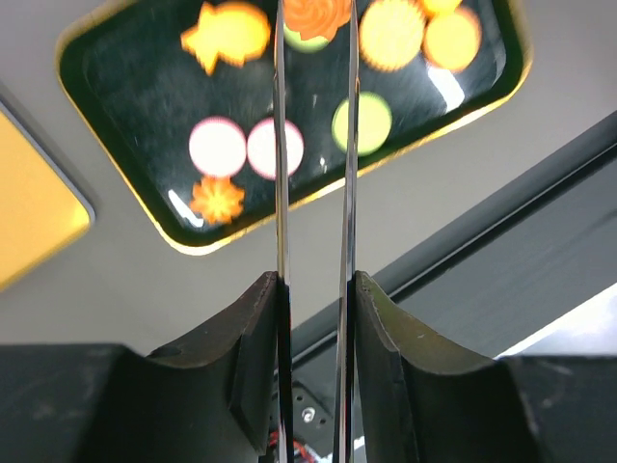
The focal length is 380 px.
Q1. Find the depth of the spot at (x=19, y=194).
A1. 0.309 meters

Q2. Going by depth from the camera, is the spot at (x=119, y=27) the nearer one relative to the spot at (x=210, y=259)?
A2. Yes

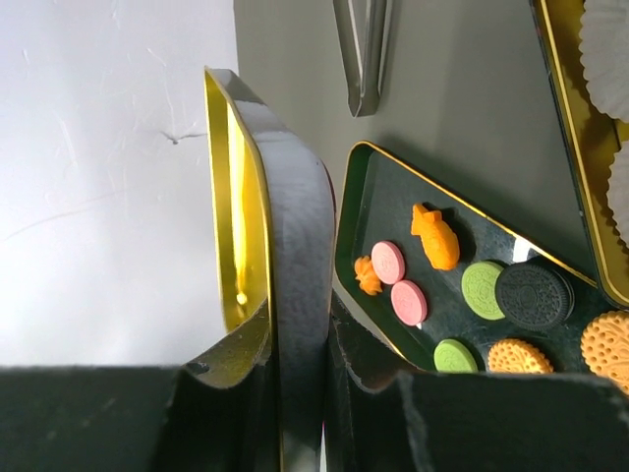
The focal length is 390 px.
Q3. Find the depth of the spot at (x=432, y=327).
A3. 0.364 meters

Q4. Going by depth from the camera, is the spot at (x=343, y=332) the nearer one relative to the spot at (x=432, y=189)?
A4. Yes

